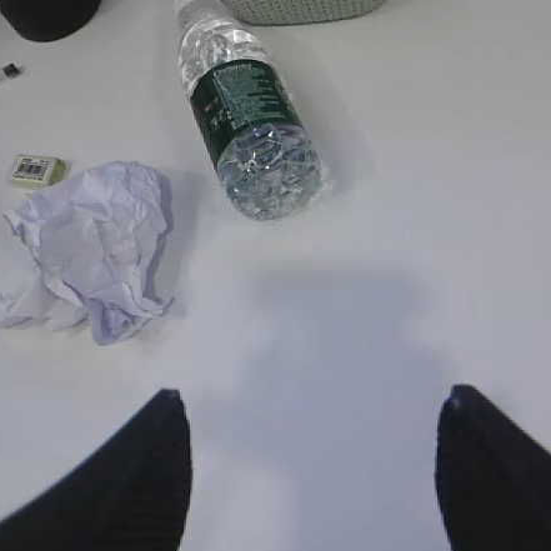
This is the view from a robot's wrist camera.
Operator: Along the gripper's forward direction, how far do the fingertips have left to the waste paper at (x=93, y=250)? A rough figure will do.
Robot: 22 cm.
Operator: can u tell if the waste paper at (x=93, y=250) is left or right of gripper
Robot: Left.
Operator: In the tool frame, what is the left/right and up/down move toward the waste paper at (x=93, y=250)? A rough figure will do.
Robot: 12 cm to the left, then 6 cm down.
